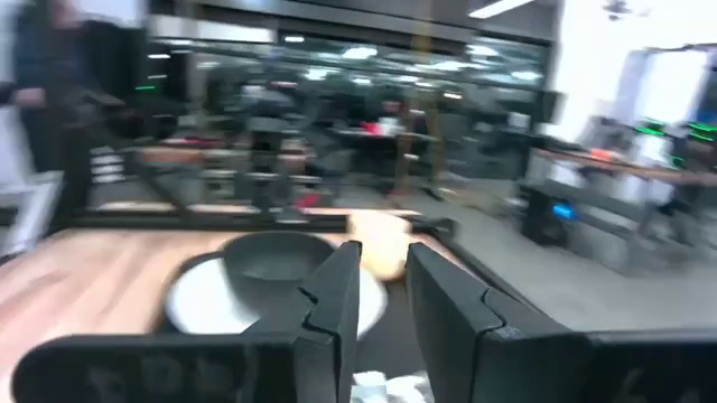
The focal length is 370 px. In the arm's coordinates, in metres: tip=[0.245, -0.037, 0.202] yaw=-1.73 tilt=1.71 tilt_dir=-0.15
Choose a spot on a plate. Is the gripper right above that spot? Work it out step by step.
Plate: pixel (205, 311)
Where the gripper would land: below the picture
Gap right in the picture ≈ -0.178 m
Gap up in the picture ≈ 0.285 m
Picture right, in the arm's axes = (cos(yaw), sin(yaw)) = (cos(-1.73), sin(-1.73)) = (-0.159, -0.987)
Picture up, in the arm's axes = (-sin(yaw), cos(yaw)) = (0.987, -0.159)
Move = gap right × picture right + gap up × picture up = -0.178 × (-0.159, -0.987) + 0.285 × (0.987, -0.159) = (0.310, 0.130) m
New position = tip + move = (0.245, -0.037) + (0.310, 0.130) = (0.555, 0.093) m
Distance to move = √(0.310² + 0.130²) = 0.336 m
Lined up (within 0.02 m)? 0.336 ≥ 0.02, so no
